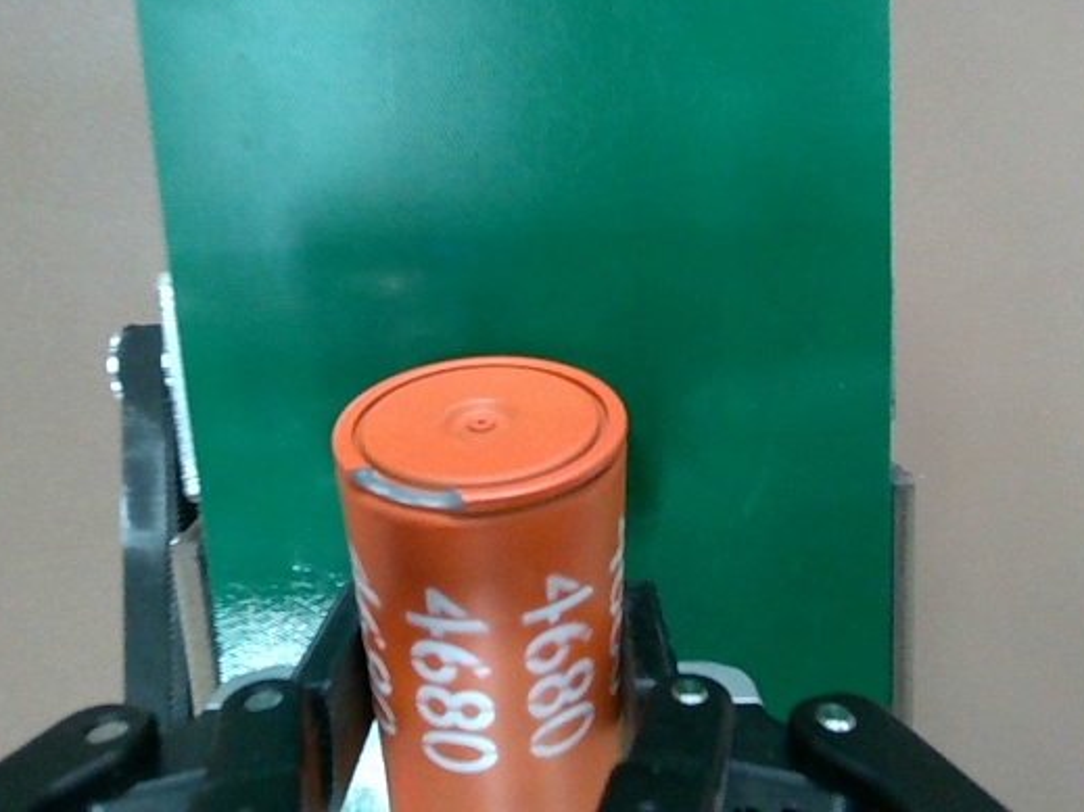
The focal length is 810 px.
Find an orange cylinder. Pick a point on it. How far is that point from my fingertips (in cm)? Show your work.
Where the fingertips would meet: at (501, 626), depth ≈ 16.4 cm
Orange cylinder: at (477, 466), depth ≈ 12.2 cm
Ahead = object depth − fingertip depth = 12.2 − 16.4 = -4.2 cm
Right of the fingertips ≈ -0.1 cm
Down from the fingertips ≈ -4.0 cm
Straight-line distance = √(ahead² + right² + down²) = √((-4.2)² + (-0.1)² + (-4.0)²) = 5.8 cm
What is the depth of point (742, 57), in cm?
16.2
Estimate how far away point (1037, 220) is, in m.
0.246
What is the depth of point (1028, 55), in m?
0.239
